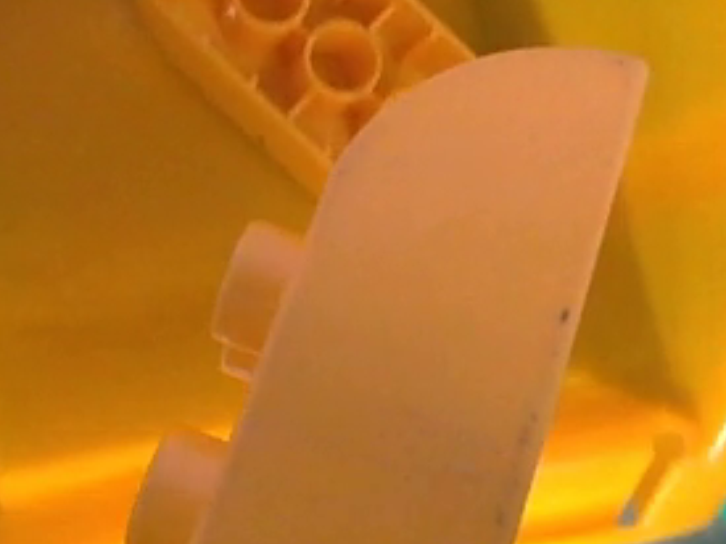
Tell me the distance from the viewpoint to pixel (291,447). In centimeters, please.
6.8 centimeters.
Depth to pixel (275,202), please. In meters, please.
0.184 meters.
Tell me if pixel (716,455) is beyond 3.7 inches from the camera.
Yes.
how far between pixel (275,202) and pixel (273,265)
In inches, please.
4.4 inches.
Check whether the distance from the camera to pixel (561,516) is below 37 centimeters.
Yes.
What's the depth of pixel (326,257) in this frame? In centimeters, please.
7.1 centimeters.
